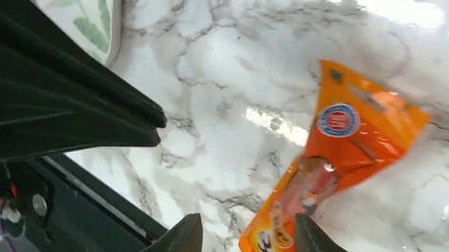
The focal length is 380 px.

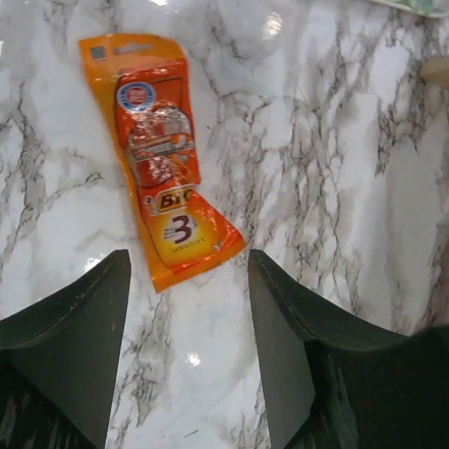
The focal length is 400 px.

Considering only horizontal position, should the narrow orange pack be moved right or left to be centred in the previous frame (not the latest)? left
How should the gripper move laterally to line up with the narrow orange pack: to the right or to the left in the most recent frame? left
